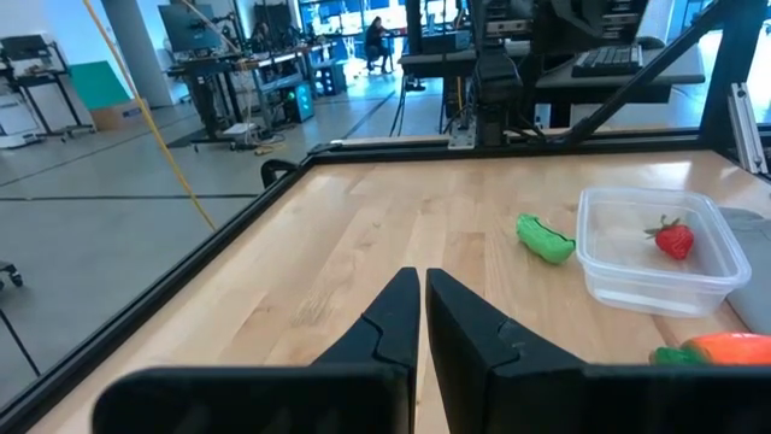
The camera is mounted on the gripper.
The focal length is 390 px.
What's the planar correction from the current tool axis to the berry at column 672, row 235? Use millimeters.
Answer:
The alignment correction needed for the berry at column 672, row 235 in the end effector's frame is 279 millimeters to the right and 93 millimeters down.
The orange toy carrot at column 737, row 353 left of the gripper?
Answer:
no
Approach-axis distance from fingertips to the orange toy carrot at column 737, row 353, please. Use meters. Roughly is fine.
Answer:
Around 0.13 meters forward.
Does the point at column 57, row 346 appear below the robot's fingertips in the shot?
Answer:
Yes.
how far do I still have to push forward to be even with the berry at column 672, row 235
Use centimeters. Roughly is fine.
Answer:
27 centimeters from the fingertips.
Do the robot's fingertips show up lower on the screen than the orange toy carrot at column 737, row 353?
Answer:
No.
